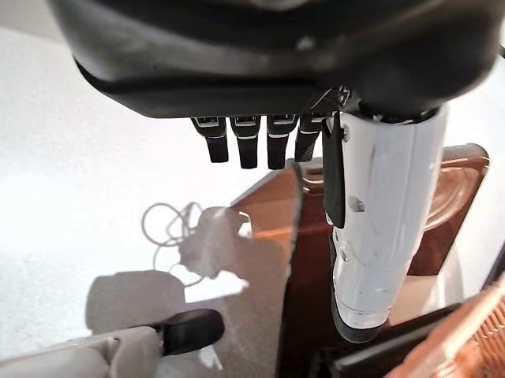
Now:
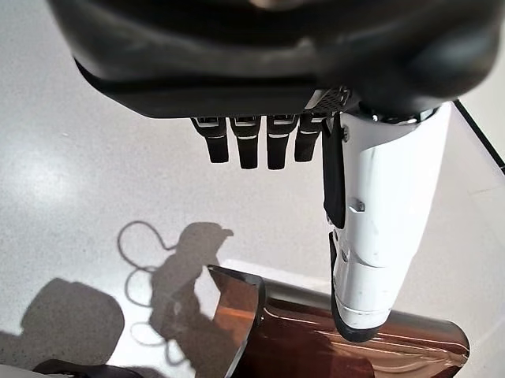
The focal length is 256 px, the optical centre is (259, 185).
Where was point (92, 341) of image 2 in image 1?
[158, 300]
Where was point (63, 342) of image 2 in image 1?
[133, 311]
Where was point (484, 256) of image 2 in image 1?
[468, 108]
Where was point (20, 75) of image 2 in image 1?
out of view
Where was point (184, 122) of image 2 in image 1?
hidden
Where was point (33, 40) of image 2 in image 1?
out of view
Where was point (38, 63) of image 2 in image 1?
out of view
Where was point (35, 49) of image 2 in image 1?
out of view
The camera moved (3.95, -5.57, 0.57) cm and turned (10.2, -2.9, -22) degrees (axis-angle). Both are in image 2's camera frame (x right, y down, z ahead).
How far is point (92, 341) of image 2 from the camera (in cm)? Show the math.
In image 1: (158, 300)
Lens distortion: small
Without the rotation = (158, 300) rotated by (-10.2, 2.9, 22) degrees = (118, 306)
Parallax in y = 306 - 341 = -35 px
Pixels from centre = 306 - 185 = 121 px
Depth = (focal length · move down - pixels from centre · move ahead) / parallax = (256 · (-5.57) - 121 · 0.57) / (-35) = (-1425.92 - 68.97) / (-35) = -1494.89 / (-35) = 42.7 cm
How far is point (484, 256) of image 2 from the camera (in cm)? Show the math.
In image 1: (468, 108)
Lens distortion: small
Without the rotation = (468, 108) rotated by (-10.2, 2.9, 22) degrees = (494, 240)
Parallax in y = 240 - 256 = -16 px
Pixels from centre = 240 - 185 = 55 px
Depth = (focal length · move down - pixels from centre · move ahead) / parallax = (256 · (-5.57) - 55 · 0.57) / (-16) = (-1425.92 - 31.35) / (-16) = -1457.27 / (-16) = 91.1 cm
